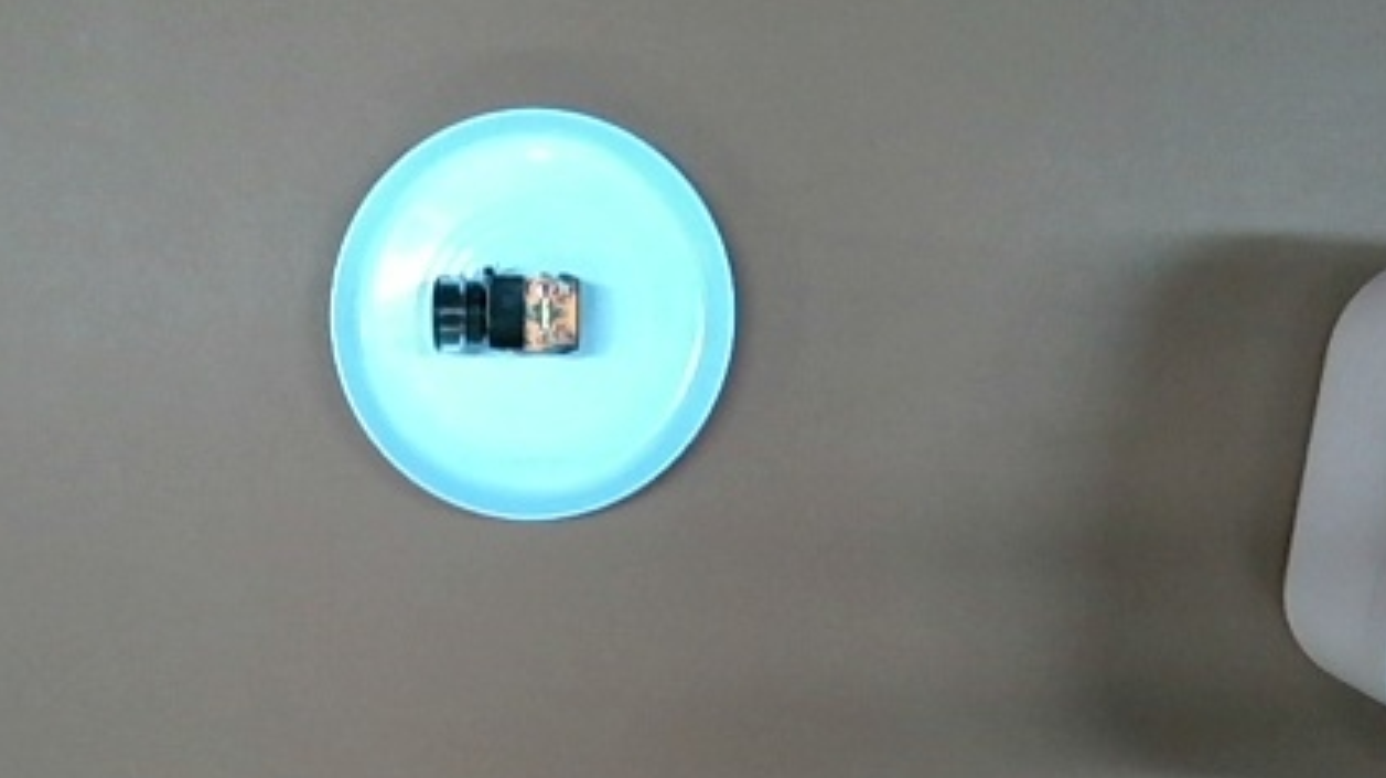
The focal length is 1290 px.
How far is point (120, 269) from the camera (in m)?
0.61
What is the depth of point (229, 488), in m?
0.63
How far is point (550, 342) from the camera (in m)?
0.58
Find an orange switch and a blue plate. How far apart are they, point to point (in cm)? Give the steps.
Orange switch: at (507, 316), depth ≈ 57.7 cm
Blue plate: at (626, 435), depth ≈ 60.5 cm
Difference across the image ≈ 7.5 cm
Depth difference = 60.5 - 57.7 = 2.8 cm
Total distance = √(difference across the image² + depth difference²) = √(7.5² + 2.8²) = 8.0 cm
